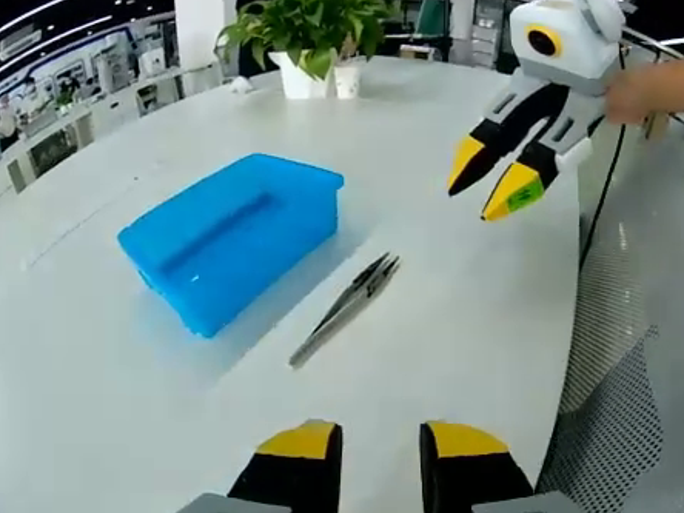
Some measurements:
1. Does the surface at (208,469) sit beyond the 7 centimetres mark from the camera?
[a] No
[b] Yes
b
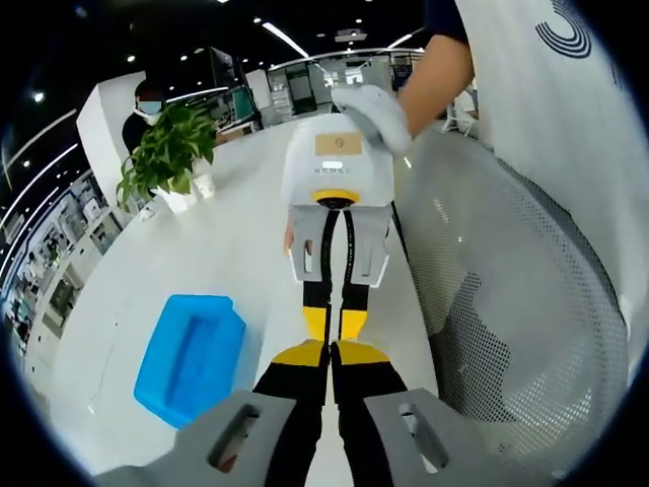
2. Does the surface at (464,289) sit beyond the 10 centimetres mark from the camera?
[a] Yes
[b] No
a
